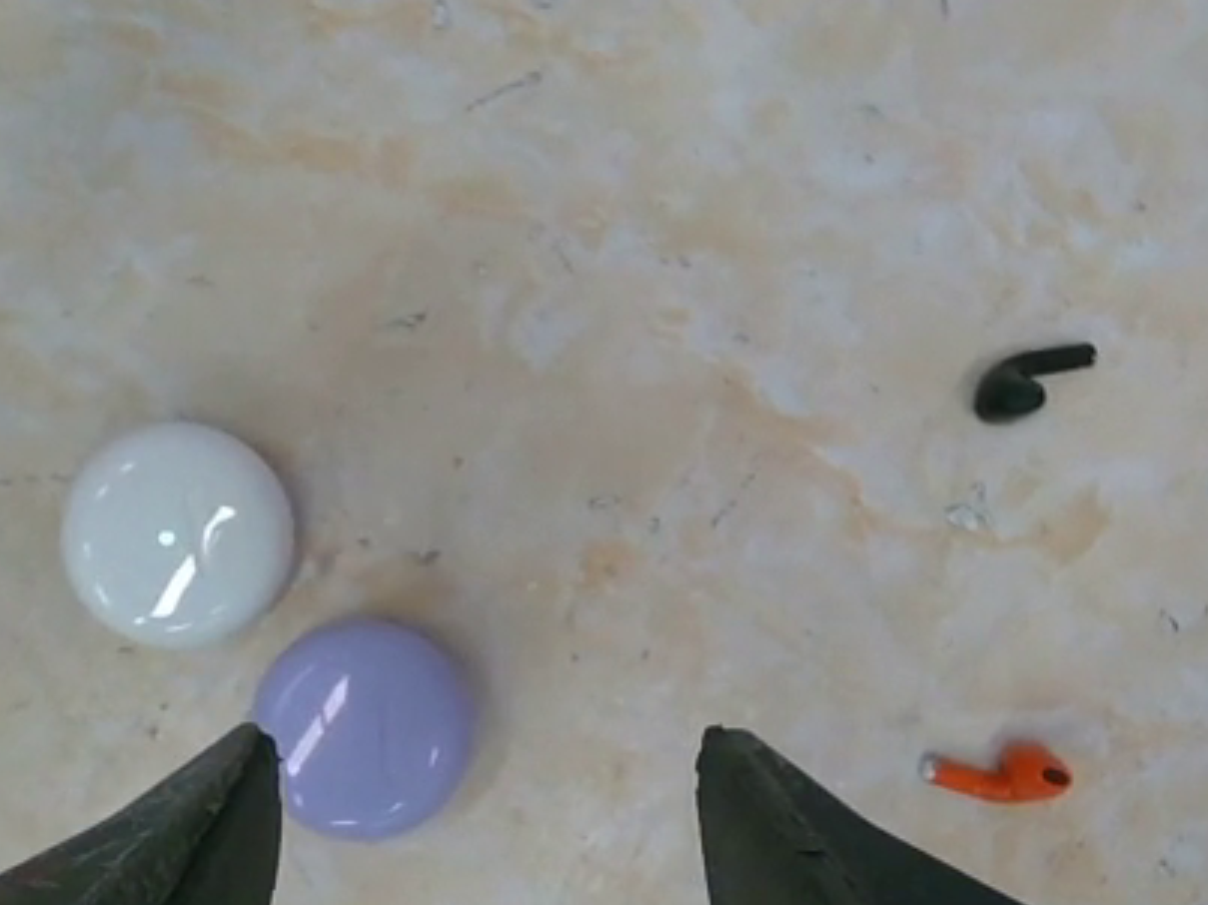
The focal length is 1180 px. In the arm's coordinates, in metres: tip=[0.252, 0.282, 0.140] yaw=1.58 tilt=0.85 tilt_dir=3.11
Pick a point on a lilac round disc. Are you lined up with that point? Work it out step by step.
Lilac round disc: at (364, 705)
Going straight down, the gripper lands at: (476, 661)
Offset right in the picture ≈ -0.025 m
Offset up in the picture ≈ -0.009 m
Picture right, in the arm's axes = (cos(yaw), sin(yaw)) = (cos(1.58), sin(1.58)) = (-0.009, 1.000)
Picture up, in the arm's axes = (-sin(yaw), cos(yaw)) = (-1.000, -0.009)
Move = offset right · picture right + offset up · picture up = -0.025 · (-0.009, 1.000) + (-0.009) · (-1.000, -0.009) = (0.009, -0.025) m
New position = tip + move = (0.252, 0.282) + (0.009, -0.025) = (0.261, 0.257) m
Distance to move = √(0.009² + (-0.025)²) = 0.027 m
Lined up (within 0.02 m)? 0.027 ≥ 0.02, so no
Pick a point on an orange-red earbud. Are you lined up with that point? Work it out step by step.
Orange-red earbud: at (1029, 774)
Going straight down, the gripper lands at: (476, 661)
Offset right in the picture ≈ 0.129 m
Offset up in the picture ≈ -0.025 m
Picture right, in the arm's axes = (cos(yaw), sin(yaw)) = (cos(1.58), sin(1.58)) = (-0.009, 1.000)
Picture up, in the arm's axes = (-sin(yaw), cos(yaw)) = (-1.000, -0.009)
Move = offset right · picture right + offset up · picture up = 0.129 · (-0.009, 1.000) + (-0.025) · (-1.000, -0.009) = (0.024, 0.129) m
New position = tip + move = (0.252, 0.282) + (0.024, 0.129) = (0.276, 0.411) m
Distance to move = √(0.024² + 0.129²) = 0.131 m
Lined up (within 0.02 m)? 0.131 ≥ 0.02, so no
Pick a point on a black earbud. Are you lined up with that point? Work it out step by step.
Black earbud: at (1011, 391)
Going straight down, the gripper lands at: (476, 661)
Offset right in the picture ≈ 0.121 m
Offset up in the picture ≈ 0.063 m
Picture right, in the arm's axes = (cos(yaw), sin(yaw)) = (cos(1.58), sin(1.58)) = (-0.009, 1.000)
Picture up, in the arm's axes = (-sin(yaw), cos(yaw)) = (-1.000, -0.009)
Move = offset right · picture right + offset up · picture up = 0.121 · (-0.009, 1.000) + 0.063 · (-1.000, -0.009) = (-0.064, 0.120) m
New position = tip + move = (0.252, 0.282) + (-0.064, 0.120) = (0.188, 0.402) m
Distance to move = √((-0.064)² + 0.120²) = 0.136 m
Lined up (within 0.02 m)? 0.136 ≥ 0.02, so no
